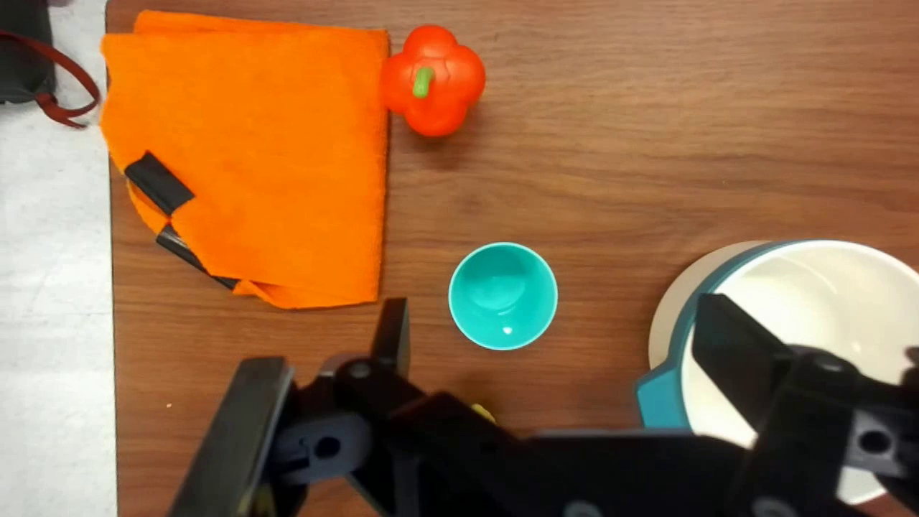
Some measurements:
the cup seen at (503,296) aperture needed ... 6.1 centimeters
the cup seen at (503,296) z-depth ... 31.3 centimeters
distance camera to the pot seen at (667,326) ... 28.1 centimeters
